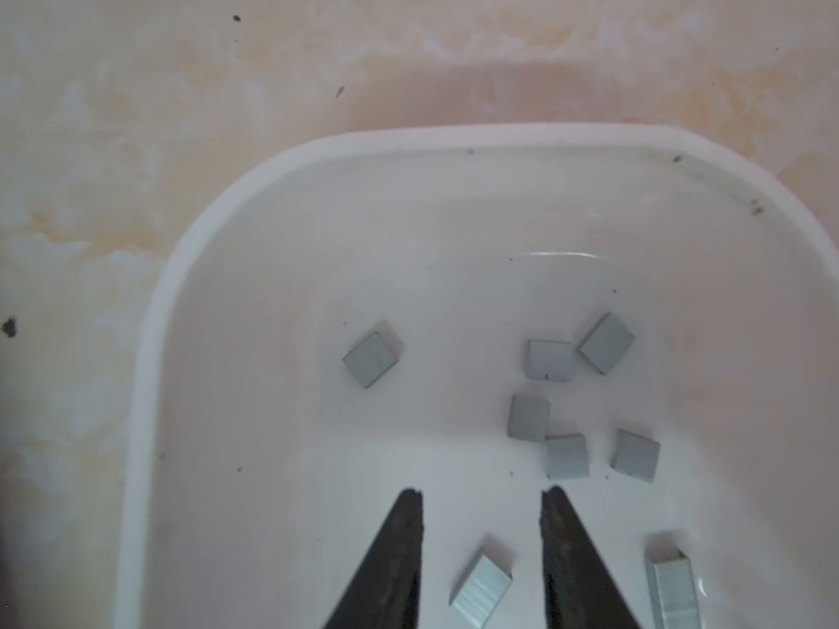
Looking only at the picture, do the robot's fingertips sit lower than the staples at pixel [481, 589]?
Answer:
no
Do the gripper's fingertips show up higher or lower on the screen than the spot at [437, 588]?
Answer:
higher
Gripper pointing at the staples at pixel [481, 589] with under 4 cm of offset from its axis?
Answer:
no
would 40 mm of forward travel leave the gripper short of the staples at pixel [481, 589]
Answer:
no
